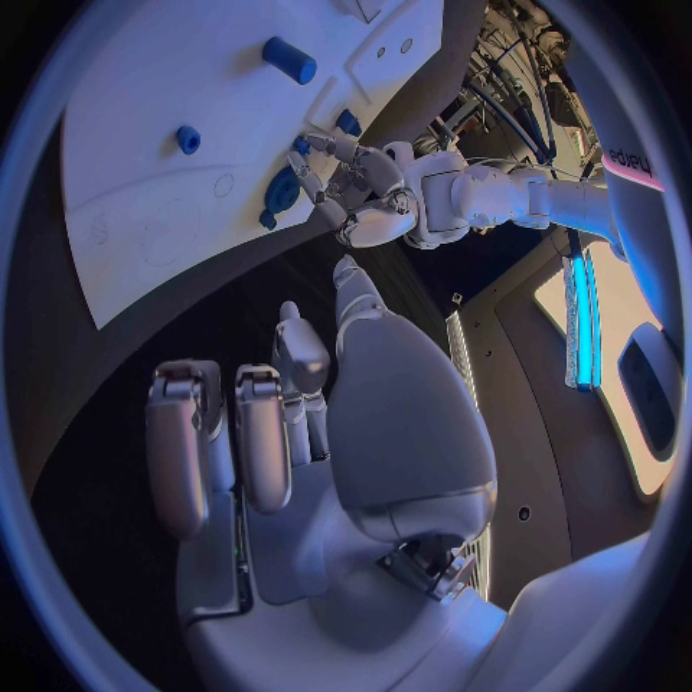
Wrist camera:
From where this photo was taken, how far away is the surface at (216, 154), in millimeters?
113 millimeters
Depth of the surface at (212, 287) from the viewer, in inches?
10.7 inches
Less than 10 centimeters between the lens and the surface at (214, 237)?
no
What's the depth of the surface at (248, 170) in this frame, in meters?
0.160 meters
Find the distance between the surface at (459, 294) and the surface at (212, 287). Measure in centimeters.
350.9 centimeters
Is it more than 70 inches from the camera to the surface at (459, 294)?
yes
